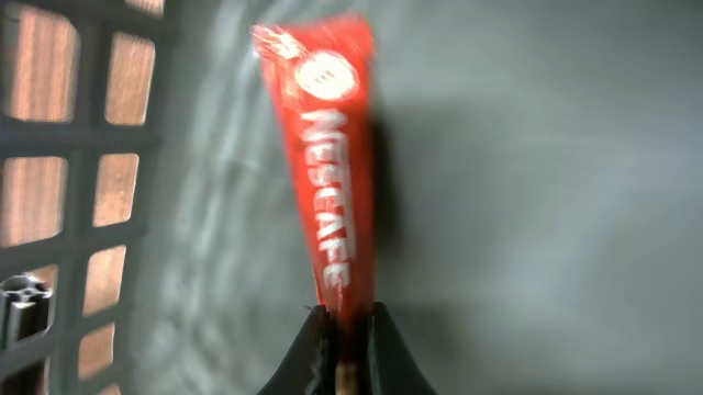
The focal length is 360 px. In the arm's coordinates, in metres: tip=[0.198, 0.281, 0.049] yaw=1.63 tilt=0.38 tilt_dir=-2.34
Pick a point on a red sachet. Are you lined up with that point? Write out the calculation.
Red sachet: pixel (328, 165)
Going straight down, the gripper lands at: (373, 279)
Error right in the image ≈ -0.009 m
Error up in the image ≈ 0.042 m
Image right, in the arm's axes = (cos(yaw), sin(yaw)) = (cos(1.63), sin(1.63)) = (-0.059, 0.998)
Image up, in the arm's axes = (-sin(yaw), cos(yaw)) = (-0.998, -0.059)
Move = error right × image right + error up × image up = -0.009 × (-0.059, 0.998) + 0.042 × (-0.998, -0.059) = (-0.041, -0.011) m
Target = tip + move = (0.198, 0.281) + (-0.041, -0.011) = (0.157, 0.270) m
Distance to move = √((-0.041)² + (-0.011)²) = 0.042 m
Lined up (within 0.02 m)? 0.042 ≥ 0.02, so no
